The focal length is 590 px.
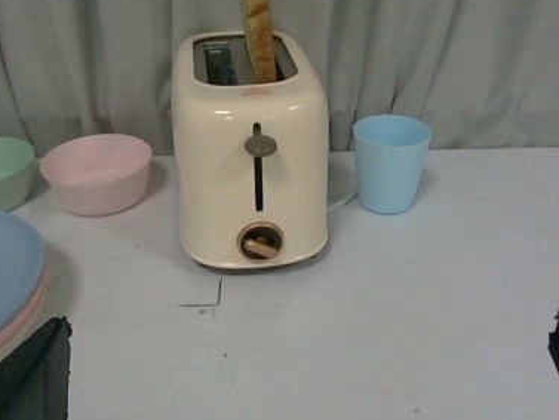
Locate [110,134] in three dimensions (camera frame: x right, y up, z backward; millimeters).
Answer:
(-192, 86, -658)

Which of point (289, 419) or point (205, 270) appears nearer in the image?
point (289, 419)

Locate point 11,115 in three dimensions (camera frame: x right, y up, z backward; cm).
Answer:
(-30.9, 10.9, -65.5)

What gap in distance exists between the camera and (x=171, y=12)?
0.59 m

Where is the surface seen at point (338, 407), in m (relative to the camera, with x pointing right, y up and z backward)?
(0.039, -0.131, -0.401)

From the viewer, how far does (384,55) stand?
0.63 m

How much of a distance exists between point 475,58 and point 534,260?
0.759ft

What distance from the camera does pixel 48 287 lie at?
0.51 meters

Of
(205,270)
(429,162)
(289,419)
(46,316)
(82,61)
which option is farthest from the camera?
(429,162)

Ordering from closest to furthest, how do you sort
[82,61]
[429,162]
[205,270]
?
[205,270] < [82,61] < [429,162]

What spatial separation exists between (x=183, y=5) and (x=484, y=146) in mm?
395

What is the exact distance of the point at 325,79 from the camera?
63.3cm

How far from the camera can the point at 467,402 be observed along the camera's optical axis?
16.13 inches

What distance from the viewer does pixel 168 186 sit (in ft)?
2.13

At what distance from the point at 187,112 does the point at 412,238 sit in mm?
254

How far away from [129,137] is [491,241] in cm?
39.5

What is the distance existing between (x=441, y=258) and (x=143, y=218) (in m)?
0.29

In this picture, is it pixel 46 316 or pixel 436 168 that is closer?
pixel 46 316

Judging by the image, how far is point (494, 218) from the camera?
1.988 feet

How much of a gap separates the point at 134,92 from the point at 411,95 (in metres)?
0.31

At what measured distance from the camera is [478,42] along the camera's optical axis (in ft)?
2.08

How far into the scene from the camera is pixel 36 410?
0.08 m
